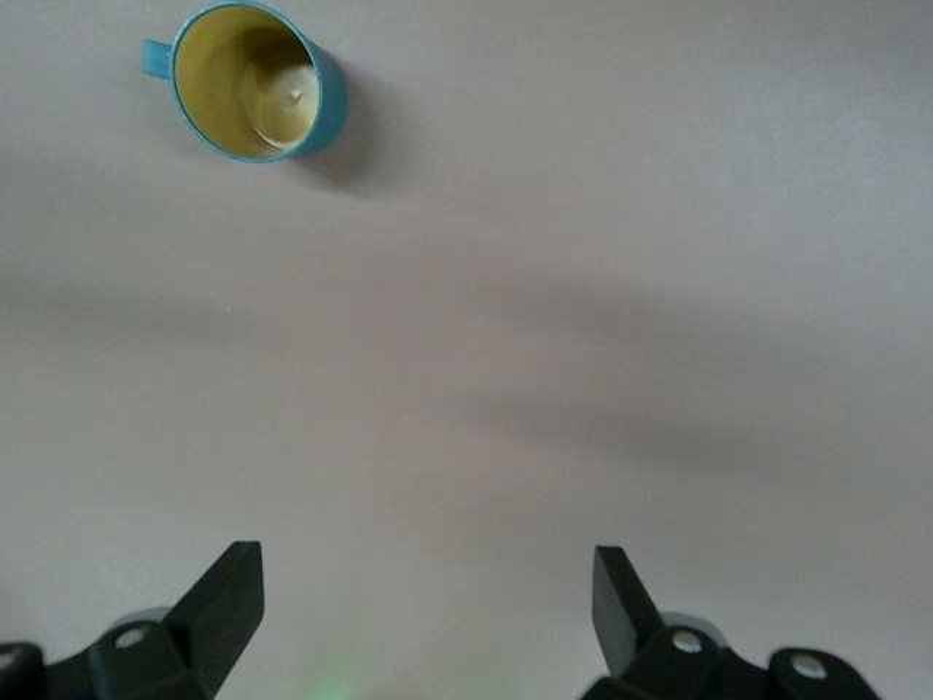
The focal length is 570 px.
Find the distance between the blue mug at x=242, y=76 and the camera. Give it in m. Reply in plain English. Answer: I'd say 0.386 meters.
